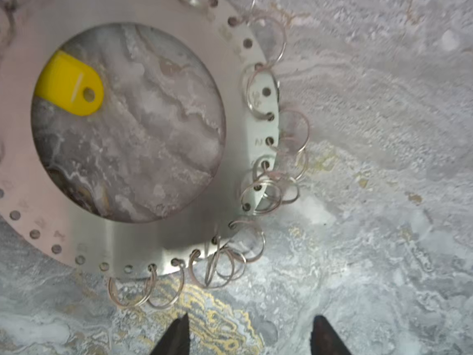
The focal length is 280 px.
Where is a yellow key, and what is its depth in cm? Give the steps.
Pixel: (68, 85)
Edge pixels: (61, 107), (84, 63)
Apparent span = √((84 - 61)² + (107 - 63)²) = 50 px
Real span ≈ 2.2 cm
Distance = focal length × real span / apparent span = 280 × 2.2 / 50 = 12.3 cm
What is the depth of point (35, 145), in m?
0.132
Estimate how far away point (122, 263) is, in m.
0.139
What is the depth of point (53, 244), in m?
0.133
